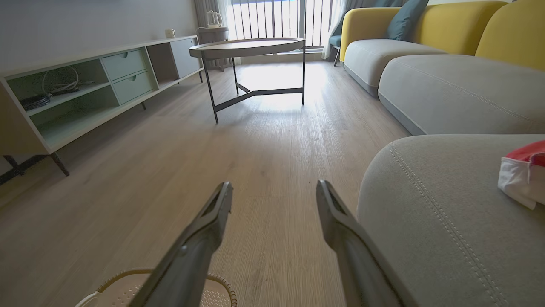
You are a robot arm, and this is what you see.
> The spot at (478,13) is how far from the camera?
about 48.6 in
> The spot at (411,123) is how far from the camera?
about 40.8 in
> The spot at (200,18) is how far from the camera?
about 115.3 in
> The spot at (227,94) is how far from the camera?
about 80.4 in
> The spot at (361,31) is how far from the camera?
about 90.2 in
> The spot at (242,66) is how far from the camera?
about 125.1 in
